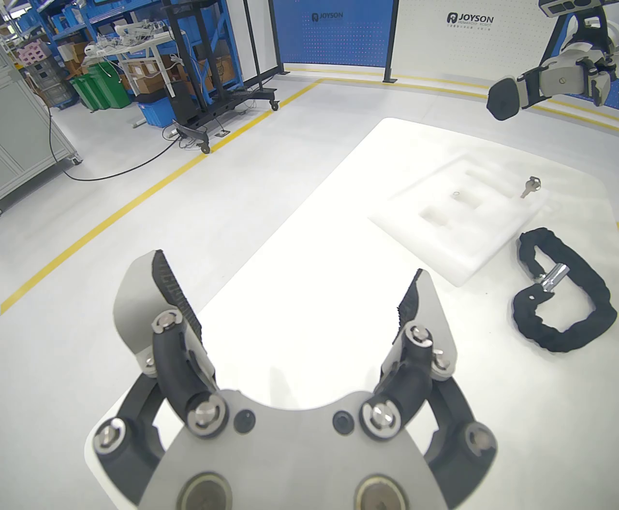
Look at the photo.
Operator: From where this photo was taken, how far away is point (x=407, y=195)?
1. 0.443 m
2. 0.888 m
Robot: 1
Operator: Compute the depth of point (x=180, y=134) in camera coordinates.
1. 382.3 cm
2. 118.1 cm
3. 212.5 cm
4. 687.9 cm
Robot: 3
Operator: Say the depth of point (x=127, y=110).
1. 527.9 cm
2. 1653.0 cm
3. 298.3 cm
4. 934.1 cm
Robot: 3
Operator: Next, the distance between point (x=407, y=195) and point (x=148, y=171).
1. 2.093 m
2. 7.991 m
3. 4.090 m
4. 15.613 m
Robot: 1
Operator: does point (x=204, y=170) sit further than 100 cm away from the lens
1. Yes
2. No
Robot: 1
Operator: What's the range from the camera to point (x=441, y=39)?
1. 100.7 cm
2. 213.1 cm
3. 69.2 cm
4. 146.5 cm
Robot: 2
